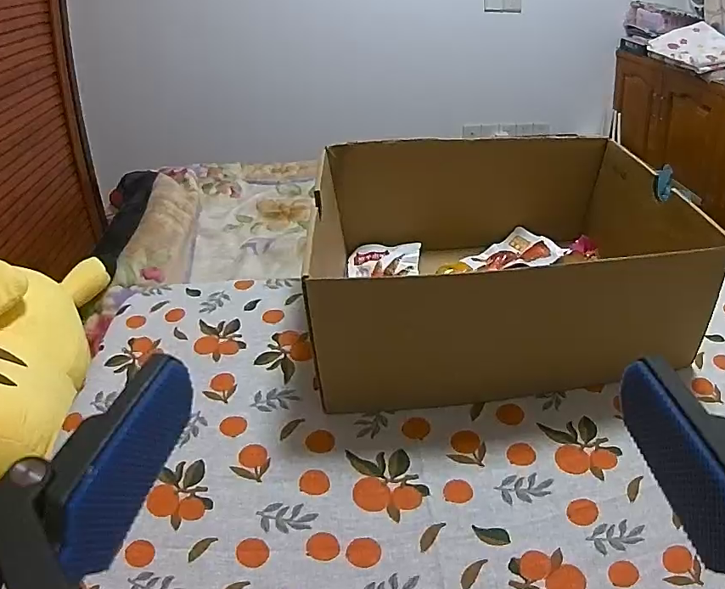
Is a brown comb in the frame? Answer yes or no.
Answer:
No.
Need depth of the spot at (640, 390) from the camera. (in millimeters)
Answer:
Looks like 100 mm.
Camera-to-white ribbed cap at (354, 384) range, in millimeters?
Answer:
I can't tell, because I don't see any white ribbed cap.
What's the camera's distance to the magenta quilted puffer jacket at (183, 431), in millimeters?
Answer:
There isn't a magenta quilted puffer jacket in this view.
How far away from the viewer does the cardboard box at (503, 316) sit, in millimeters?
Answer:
It's about 322 mm away.
